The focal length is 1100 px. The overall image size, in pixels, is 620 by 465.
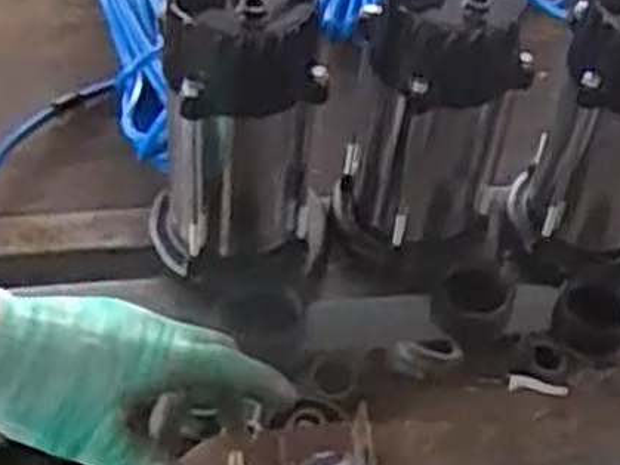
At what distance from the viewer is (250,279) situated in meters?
0.76

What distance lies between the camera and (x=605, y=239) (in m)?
0.77

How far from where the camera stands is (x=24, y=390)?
1.871 feet

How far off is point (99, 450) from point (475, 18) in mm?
307

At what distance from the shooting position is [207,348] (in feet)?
1.94

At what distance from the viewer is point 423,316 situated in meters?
0.76

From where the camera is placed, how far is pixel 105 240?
0.79 meters

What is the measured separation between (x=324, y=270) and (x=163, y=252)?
0.12 metres

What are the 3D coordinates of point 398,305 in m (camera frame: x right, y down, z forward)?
(0.062, 0.050, 0.771)

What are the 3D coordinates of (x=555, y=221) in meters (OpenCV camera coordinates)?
(0.171, -0.007, 0.757)

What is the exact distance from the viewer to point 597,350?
72.2 centimetres

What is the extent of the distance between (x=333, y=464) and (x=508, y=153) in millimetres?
311

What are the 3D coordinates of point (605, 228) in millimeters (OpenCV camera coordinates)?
(211, -2, 771)

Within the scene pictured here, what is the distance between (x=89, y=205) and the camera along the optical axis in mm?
820

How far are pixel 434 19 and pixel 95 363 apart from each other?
0.860 feet

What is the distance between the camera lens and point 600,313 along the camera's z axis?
77.4 centimetres
